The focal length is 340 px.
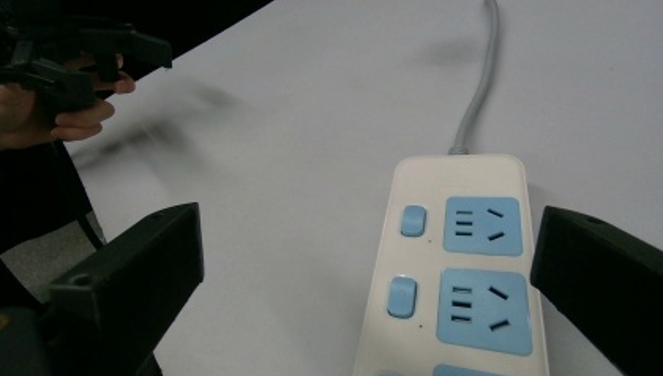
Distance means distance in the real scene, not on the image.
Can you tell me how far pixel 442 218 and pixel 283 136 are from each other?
18.6cm

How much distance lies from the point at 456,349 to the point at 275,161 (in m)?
0.208

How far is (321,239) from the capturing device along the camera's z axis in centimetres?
22.6

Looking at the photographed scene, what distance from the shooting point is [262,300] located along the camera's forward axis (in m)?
0.207

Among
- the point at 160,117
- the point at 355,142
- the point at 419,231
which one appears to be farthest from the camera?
the point at 160,117

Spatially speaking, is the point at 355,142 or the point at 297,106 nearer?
the point at 355,142

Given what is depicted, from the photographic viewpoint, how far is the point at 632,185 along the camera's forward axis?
0.607 feet

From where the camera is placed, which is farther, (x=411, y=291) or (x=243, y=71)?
(x=243, y=71)

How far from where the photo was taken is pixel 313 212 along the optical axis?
0.243m

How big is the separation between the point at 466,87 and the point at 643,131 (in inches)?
4.74

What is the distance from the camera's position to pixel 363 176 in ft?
0.827

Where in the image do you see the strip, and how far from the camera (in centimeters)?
[463, 266], 15.4 centimeters

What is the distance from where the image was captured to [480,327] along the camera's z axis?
135 mm

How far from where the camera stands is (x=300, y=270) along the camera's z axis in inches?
8.41

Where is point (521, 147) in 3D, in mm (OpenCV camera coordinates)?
(126, -27, 226)

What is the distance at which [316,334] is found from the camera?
18.4 cm

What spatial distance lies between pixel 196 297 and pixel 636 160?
277 millimetres

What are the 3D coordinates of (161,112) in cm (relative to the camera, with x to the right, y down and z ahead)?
(-21.7, -9.6, 43.6)
